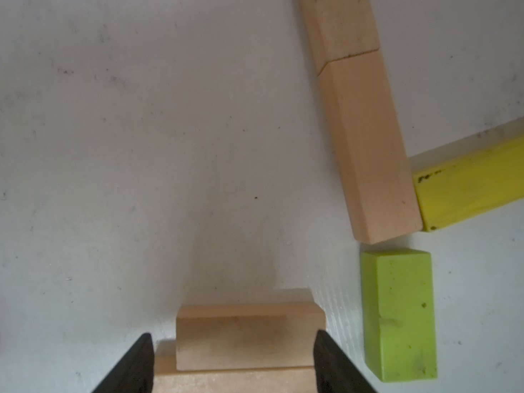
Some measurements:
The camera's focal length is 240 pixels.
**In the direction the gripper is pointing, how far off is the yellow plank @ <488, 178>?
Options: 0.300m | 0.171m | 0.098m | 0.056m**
0.056m

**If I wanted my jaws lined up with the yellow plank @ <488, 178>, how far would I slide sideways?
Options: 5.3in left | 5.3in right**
5.3in right

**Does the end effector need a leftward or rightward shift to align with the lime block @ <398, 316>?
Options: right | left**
right

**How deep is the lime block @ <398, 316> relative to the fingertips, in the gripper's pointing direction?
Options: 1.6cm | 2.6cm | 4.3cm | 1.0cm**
2.6cm

